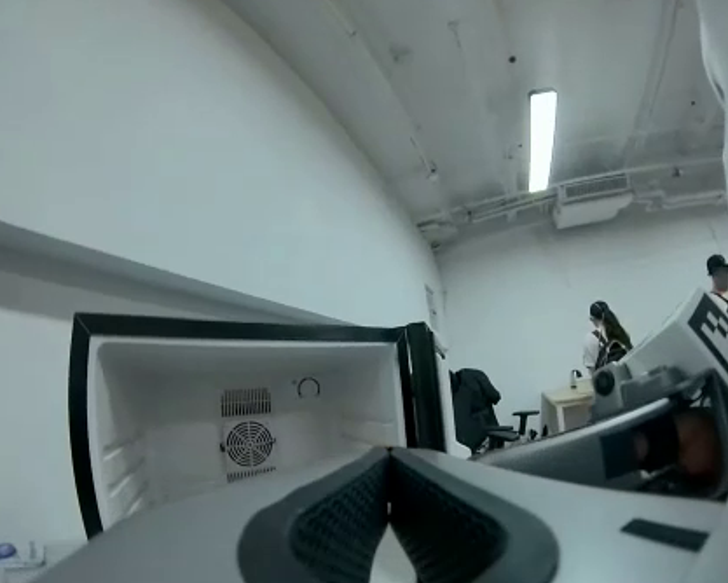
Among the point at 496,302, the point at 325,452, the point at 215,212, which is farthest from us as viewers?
the point at 496,302

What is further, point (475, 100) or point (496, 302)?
point (496, 302)

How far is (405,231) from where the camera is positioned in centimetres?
274.7

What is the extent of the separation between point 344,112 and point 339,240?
4.181 feet

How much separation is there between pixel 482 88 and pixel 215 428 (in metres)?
2.736

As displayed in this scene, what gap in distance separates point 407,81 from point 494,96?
78.8 centimetres

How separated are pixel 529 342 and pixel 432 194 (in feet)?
7.236

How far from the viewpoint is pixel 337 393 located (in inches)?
19.56

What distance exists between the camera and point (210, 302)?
0.793 m

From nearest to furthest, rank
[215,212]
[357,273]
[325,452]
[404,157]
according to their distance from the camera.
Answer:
[325,452]
[215,212]
[357,273]
[404,157]

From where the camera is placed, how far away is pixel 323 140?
172.2 centimetres

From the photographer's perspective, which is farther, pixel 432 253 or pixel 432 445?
pixel 432 253

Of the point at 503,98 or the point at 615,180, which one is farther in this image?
the point at 615,180

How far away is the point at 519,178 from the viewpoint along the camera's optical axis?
2679mm

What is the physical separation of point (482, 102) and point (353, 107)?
1122 millimetres

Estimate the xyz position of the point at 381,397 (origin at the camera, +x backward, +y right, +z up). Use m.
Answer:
(-0.389, 0.026, -0.166)

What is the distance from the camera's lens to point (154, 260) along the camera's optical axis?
2.096 ft

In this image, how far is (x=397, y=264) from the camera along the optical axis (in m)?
2.247

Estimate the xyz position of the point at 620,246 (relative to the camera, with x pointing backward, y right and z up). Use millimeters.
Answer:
(-2747, 3616, 721)

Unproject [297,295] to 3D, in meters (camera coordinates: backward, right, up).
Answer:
(-1.119, -0.285, -0.017)

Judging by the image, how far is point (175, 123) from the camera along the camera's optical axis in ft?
2.505

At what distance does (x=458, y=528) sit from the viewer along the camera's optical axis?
5.7 centimetres

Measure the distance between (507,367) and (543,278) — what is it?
132.6 centimetres
